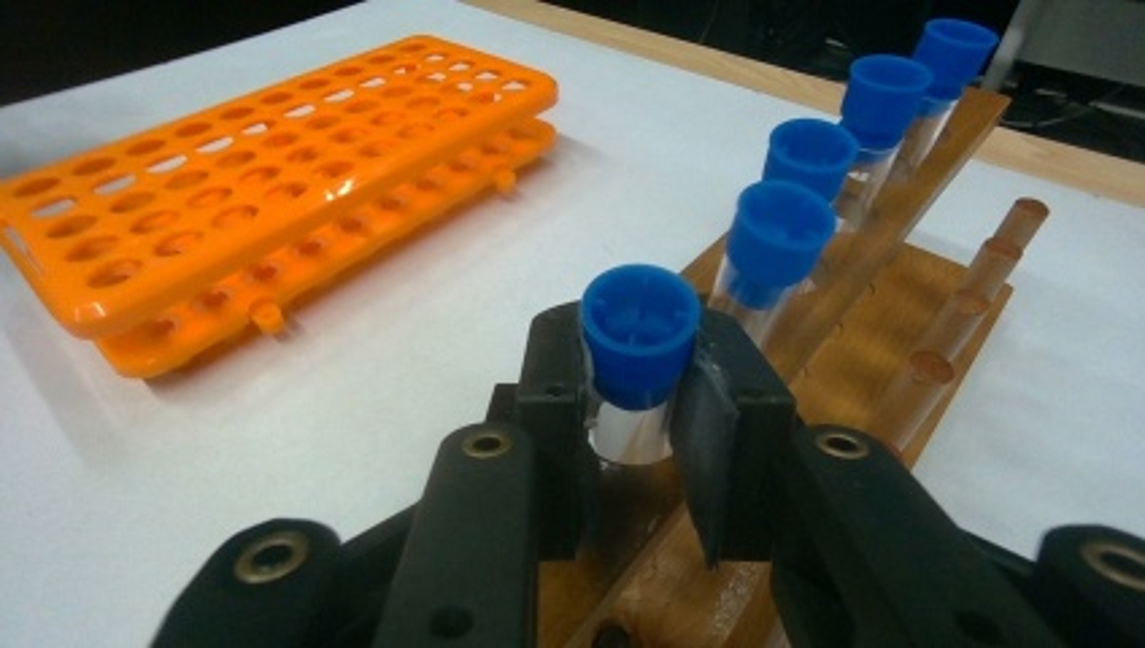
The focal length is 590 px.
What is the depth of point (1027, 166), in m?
0.37
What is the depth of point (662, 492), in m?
0.10
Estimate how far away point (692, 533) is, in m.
0.17
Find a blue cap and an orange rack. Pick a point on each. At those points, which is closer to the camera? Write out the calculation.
Blue cap: at (638, 303), depth ≈ 8.9 cm
Orange rack: at (179, 228), depth ≈ 22.6 cm
Comparison: 8.9 < 22.6
Answer: blue cap
